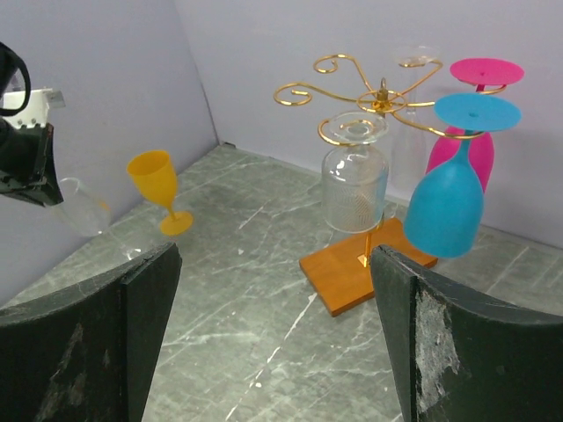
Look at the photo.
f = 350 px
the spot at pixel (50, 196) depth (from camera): 19.2 in
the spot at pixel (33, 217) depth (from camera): 26.7 in
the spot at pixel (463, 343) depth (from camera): 3.0 in
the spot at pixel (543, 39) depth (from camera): 17.9 in
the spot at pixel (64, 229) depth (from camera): 29.0 in
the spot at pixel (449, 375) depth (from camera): 3.2 in
